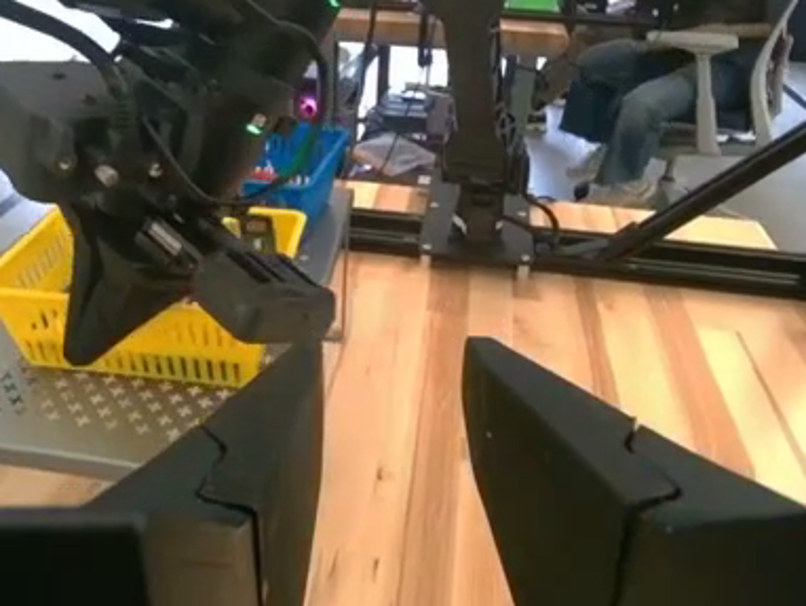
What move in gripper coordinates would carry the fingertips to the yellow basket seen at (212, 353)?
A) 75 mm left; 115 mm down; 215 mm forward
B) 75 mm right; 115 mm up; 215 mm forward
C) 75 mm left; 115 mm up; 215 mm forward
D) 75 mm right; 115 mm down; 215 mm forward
A) 75 mm left; 115 mm down; 215 mm forward
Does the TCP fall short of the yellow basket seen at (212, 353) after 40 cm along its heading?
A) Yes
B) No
B) No
